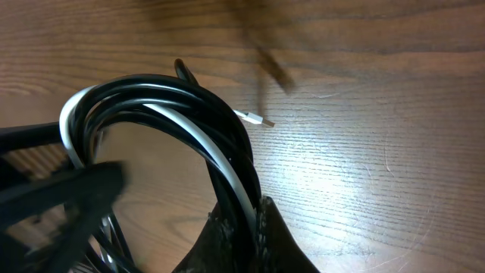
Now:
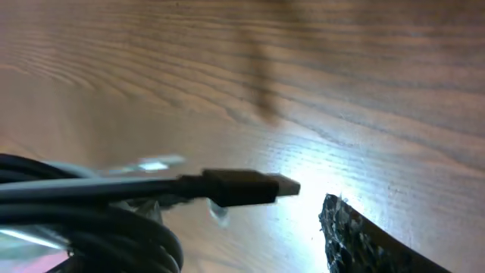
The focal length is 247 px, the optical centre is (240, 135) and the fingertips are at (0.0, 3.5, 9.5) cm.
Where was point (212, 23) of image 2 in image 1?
[134, 8]
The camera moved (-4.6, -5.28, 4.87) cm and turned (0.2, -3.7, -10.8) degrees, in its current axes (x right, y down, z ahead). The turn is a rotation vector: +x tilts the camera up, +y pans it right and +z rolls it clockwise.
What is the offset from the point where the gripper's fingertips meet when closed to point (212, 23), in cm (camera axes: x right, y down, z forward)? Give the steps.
Same point in image 1: (134, 8)
Lens distortion: small
With the camera's turn undone = (134, 8) rotated by (-0.2, 3.7, 10.8) degrees = (177, -4)
Disparity in x = 177 - 212 = -35 px
Pixels from centre = 177 - 240 = -63 px
Depth = (focal length * move right - pixels from centre * move ahead) / disparity = (247 * (-4.6) - (-63) * 4.87) / (-35) = (-1136.2 - (-306.81)) / (-35) = -829.39 / (-35) = 23.7 cm
Right of the camera = (x - centre x) * depth / focal length = (212 - 240) * 23.7 / 247 = -2.7 cm
Down from the camera = (y - centre y) * depth / focal length = (23 - 135) * 23.7 / 247 = -10.7 cm
Offset = (right, down, depth) - fingertips = (-2.7, -10.7, 23.7) - (0.0, 3.5, 9.5) = (-2.7, -14.2, 14.2) cm
Between the fingers? no
